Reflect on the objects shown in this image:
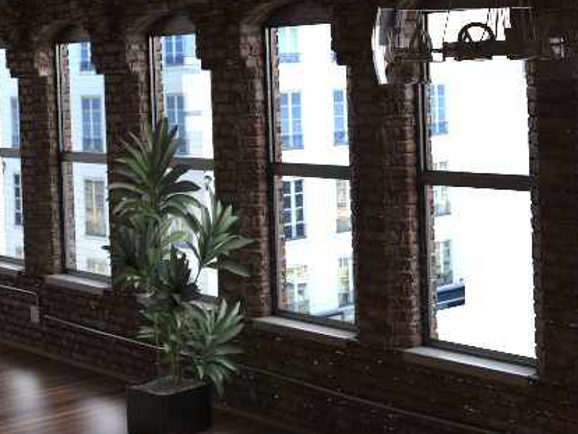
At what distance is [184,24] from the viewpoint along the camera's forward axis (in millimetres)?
9154

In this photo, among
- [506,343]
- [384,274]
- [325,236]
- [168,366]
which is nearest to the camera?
[506,343]

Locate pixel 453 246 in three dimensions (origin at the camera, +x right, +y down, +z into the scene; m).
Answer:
(0.96, 0.17, 7.25)

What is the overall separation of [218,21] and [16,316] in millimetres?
4187

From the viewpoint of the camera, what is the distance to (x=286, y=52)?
27.3 feet

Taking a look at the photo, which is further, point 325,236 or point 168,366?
point 168,366

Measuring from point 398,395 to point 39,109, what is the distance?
4728 mm

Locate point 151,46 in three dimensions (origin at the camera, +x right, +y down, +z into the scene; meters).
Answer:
(-1.06, -1.32, 9.56)

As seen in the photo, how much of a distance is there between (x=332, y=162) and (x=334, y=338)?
112 centimetres

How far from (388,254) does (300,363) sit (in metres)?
1.17

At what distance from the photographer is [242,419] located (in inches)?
342

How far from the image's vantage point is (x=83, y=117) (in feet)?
34.5

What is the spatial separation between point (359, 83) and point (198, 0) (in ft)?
4.90

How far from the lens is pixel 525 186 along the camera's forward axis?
6753 mm

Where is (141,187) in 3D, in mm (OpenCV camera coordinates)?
(-929, -192, 7936)

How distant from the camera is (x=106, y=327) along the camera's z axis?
1012 centimetres

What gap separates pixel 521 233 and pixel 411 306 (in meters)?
0.94

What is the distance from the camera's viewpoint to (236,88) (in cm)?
848

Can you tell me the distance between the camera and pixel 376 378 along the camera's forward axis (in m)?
7.65

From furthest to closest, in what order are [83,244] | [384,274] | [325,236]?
[83,244] → [325,236] → [384,274]

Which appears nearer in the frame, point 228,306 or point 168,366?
point 228,306

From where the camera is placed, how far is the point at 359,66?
7.47 m

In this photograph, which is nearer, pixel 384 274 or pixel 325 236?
pixel 384 274
